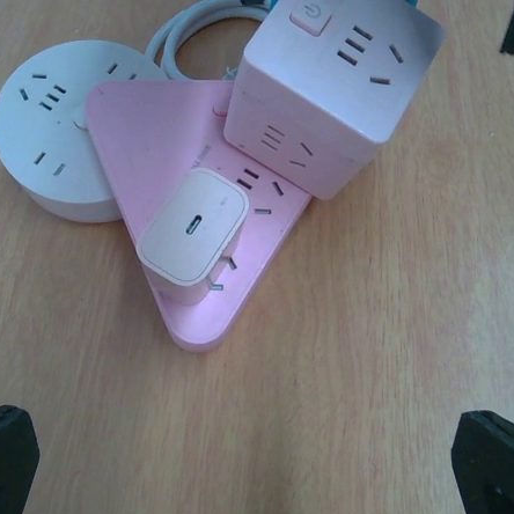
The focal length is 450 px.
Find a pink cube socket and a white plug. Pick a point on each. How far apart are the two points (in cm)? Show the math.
Pink cube socket: pixel (333, 94), depth: about 15.5 cm
White plug: pixel (191, 227), depth: about 15.8 cm
Gap across the image: about 6.7 cm
Depth gap = 15.8 - 15.5 = 0.3 cm
Total distance = sqrt(gap across the image^2 + depth gap^2) = sqrt(6.7^2 + 0.3^2) = 6.7 cm
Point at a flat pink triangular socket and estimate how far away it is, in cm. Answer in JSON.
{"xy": [145, 126], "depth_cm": 21.1}
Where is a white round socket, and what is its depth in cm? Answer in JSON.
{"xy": [51, 129], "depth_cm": 24.0}
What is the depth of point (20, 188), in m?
0.291
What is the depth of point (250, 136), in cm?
19.1
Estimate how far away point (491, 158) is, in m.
0.230
